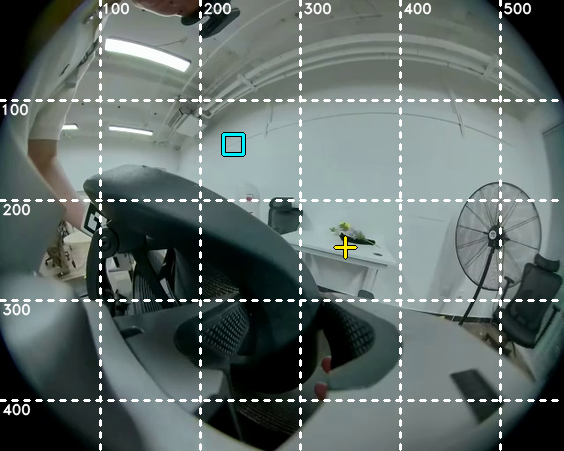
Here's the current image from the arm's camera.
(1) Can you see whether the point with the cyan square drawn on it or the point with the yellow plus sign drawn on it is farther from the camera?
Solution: The point with the cyan square drawn on it.
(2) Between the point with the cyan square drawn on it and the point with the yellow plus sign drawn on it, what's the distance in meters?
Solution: Approx. 2.73 m.
